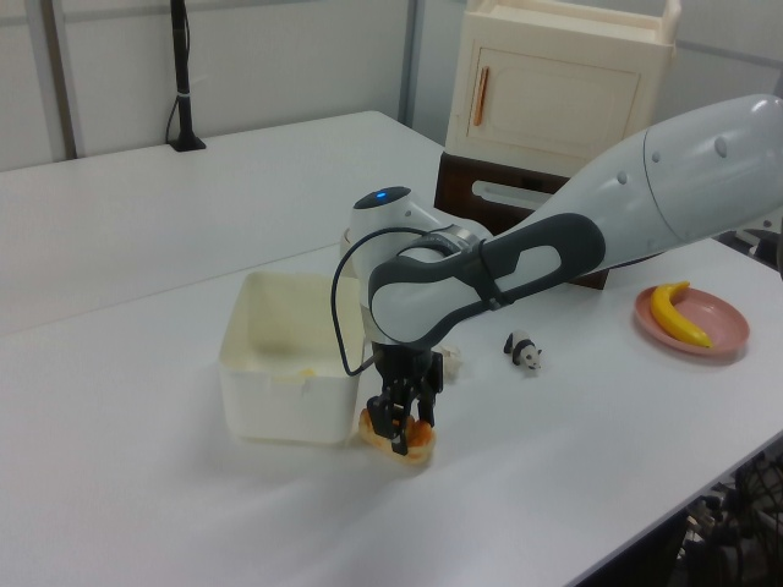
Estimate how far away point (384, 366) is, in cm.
92.1
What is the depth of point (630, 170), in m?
0.630
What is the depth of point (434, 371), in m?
1.008
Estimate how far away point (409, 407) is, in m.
0.952
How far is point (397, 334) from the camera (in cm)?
75.1
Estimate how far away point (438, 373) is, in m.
1.006
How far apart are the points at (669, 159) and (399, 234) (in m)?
0.312
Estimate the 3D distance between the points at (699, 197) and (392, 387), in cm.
45.6
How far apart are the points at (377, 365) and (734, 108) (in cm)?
50.8
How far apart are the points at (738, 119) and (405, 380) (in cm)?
50.6
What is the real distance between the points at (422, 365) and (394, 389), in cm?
4.7
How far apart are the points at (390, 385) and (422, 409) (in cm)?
11.2
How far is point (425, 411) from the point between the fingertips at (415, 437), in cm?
3.8
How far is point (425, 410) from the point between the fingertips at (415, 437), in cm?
3.9
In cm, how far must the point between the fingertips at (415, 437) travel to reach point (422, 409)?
4.0
